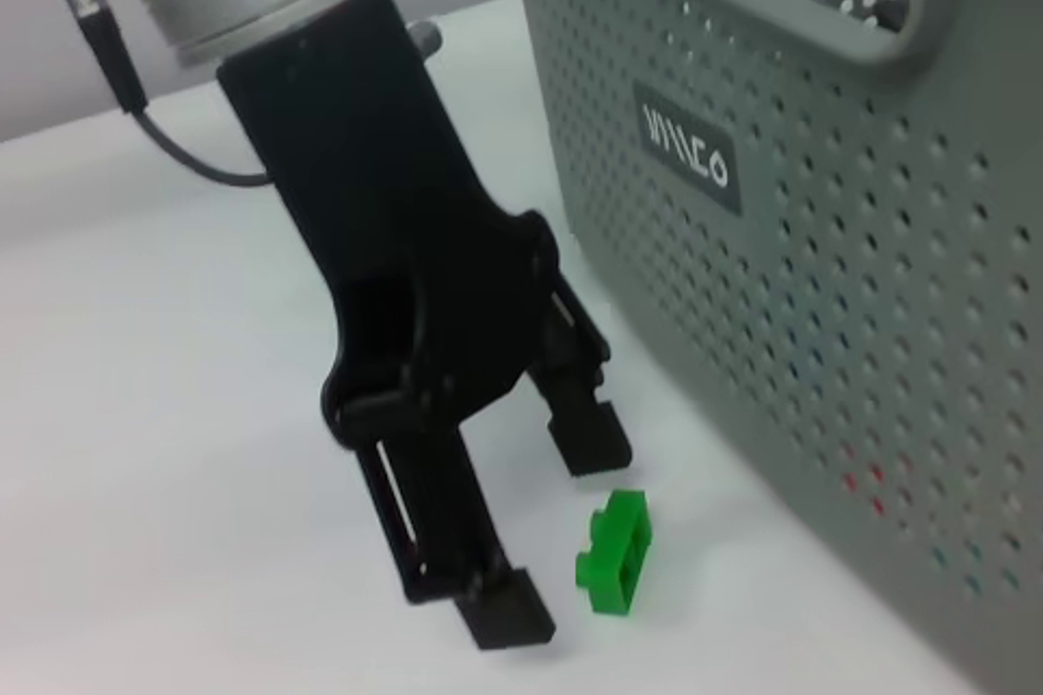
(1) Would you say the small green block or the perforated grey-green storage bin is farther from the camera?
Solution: Seen from the camera, of the small green block and the perforated grey-green storage bin the further one is the small green block.
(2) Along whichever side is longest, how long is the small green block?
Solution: Tip to tip, the small green block measures about 3.3 cm.
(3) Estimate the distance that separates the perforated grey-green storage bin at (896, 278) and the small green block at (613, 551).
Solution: Going straight from the perforated grey-green storage bin to the small green block covers 11.8 cm.
